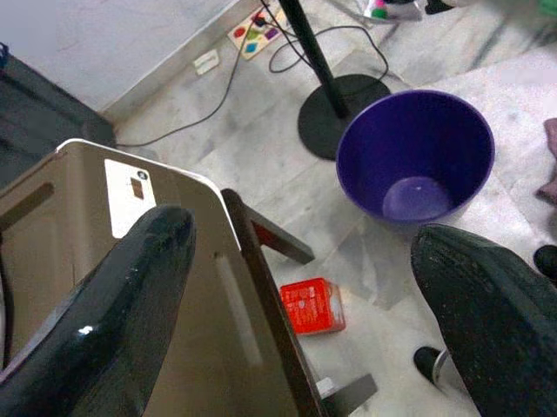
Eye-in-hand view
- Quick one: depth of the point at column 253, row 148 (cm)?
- Approx. 113.7 cm
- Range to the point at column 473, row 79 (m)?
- Approx. 0.931 m
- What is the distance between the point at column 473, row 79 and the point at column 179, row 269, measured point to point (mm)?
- Approx. 1063 mm
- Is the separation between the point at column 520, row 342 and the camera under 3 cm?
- No
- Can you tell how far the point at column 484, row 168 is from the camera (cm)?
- Approx. 61.6 cm
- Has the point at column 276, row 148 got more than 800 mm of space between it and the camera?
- Yes
